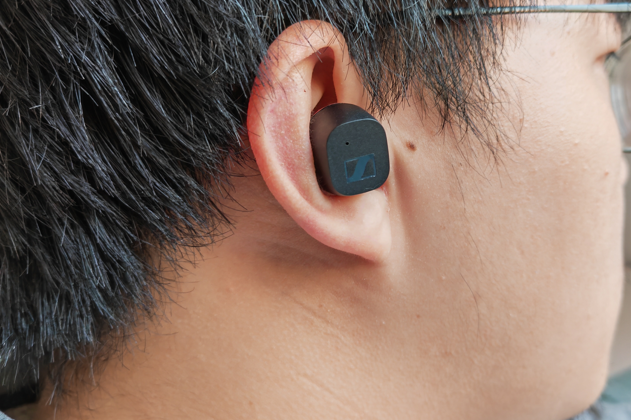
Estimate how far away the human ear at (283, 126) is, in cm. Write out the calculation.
Opposite edges: (315, 20), (366, 259)
Real size ≈ 6.3 cm
Size in the image = √((366 − 315)² + (259 − 20)²) = 244 px
Focal length ≈ 610 px
Distance = focal length × real size / size in the image = 610 × 6.3 / 244 = 15.8 cm
